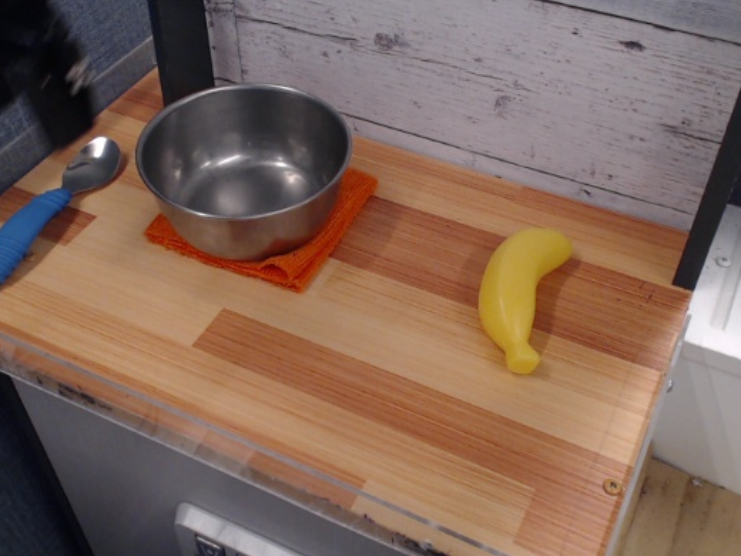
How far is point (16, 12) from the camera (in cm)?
37.3
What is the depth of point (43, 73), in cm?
37.3
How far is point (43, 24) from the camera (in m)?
0.364
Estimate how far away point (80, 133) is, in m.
0.415
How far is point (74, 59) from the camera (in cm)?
37.8
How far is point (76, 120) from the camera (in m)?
0.410
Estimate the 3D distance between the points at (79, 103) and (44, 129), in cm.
2.1
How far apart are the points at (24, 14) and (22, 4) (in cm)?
0.9
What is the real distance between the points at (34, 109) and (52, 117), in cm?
0.8
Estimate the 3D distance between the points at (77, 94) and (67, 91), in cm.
1.7
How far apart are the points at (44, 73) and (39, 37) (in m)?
0.018
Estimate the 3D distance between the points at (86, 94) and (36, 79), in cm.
3.3
